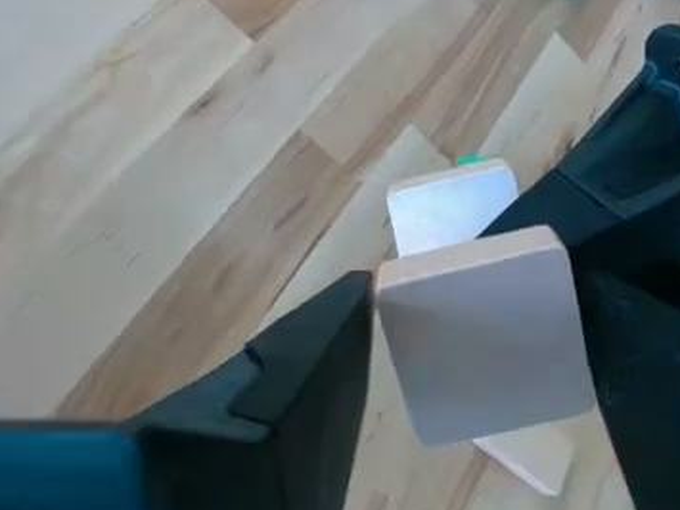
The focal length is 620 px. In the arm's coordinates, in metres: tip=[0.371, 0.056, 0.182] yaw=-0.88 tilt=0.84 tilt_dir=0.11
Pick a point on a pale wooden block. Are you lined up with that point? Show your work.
Pale wooden block: at (483, 332)
Where the gripper would land, going straight down: (488, 303)
Offset right in the image: about -0.007 m
Offset up in the image: about -0.006 m
Image right, in the arm's axes = (cos(yaw), sin(yaw)) = (cos(-0.88), sin(-0.88)) = (0.637, -0.771)
Image up, in the arm's axes = (-sin(yaw), cos(yaw)) = (0.771, 0.637)
Move = offset right * image right + offset up * image up = -0.007 * (0.637, -0.771) + (-0.006) * (0.771, 0.637) = (-0.009, 0.002) m
Goal = tip + move = (0.371, 0.056) + (-0.009, 0.002) = (0.362, 0.058) m
Length of the move = sqrt((-0.009)^2 + 0.002^2) = 0.009 m
Lined up (within 0.02 m)? 0.009 < 0.02, so yes
